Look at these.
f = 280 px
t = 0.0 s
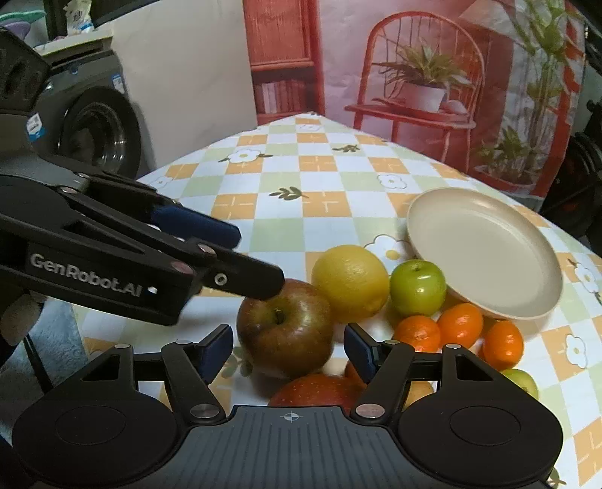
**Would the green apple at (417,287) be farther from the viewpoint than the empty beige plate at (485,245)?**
No.

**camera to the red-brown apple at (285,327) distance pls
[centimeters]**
13.6 cm.

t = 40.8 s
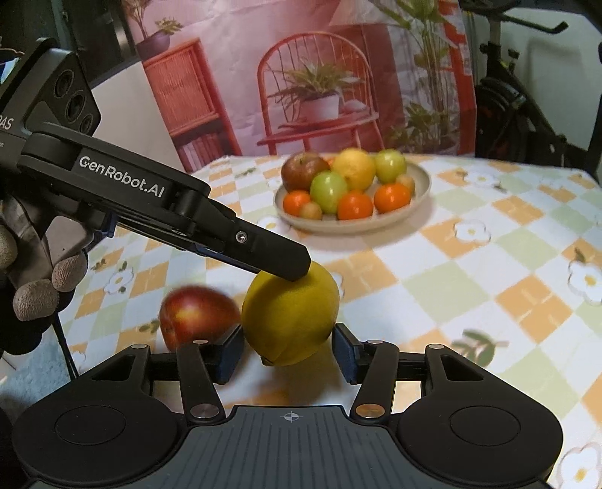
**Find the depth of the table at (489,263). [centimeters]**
20.1 cm.

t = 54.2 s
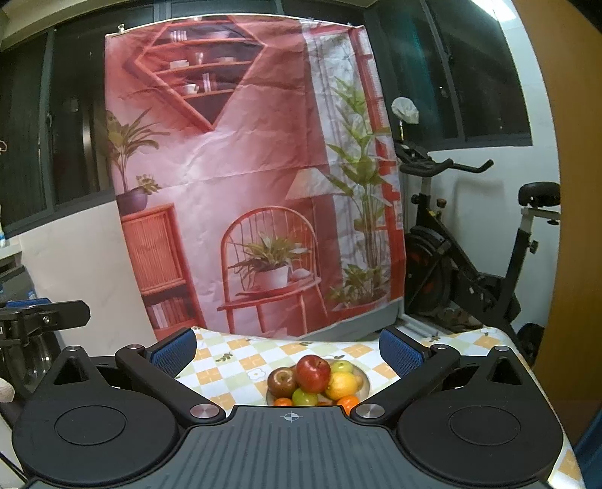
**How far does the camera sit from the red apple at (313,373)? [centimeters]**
43.1 cm.

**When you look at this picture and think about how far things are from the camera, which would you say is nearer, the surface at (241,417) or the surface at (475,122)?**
The surface at (241,417).

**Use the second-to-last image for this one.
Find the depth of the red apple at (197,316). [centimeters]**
17.6 cm.

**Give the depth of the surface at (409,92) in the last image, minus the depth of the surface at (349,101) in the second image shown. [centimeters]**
70.9 cm.

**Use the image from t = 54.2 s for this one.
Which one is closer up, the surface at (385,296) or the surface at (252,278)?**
The surface at (252,278).

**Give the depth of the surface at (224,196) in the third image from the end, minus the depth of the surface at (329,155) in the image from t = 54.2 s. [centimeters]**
-78.1 cm.

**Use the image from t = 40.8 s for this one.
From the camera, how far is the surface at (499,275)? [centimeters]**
18.8 cm.

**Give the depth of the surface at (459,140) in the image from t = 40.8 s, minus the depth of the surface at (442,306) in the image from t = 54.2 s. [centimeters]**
-35.8 cm.

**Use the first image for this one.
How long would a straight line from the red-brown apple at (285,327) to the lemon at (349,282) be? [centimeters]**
6.6 cm.

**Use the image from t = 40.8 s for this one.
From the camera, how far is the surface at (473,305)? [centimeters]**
17.7 cm.

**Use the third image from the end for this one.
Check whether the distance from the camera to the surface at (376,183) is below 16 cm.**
No.

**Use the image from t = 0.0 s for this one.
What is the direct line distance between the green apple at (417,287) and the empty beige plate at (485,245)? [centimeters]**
15.3 cm.

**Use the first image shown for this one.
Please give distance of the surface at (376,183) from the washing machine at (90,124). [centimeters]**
118.6 cm.

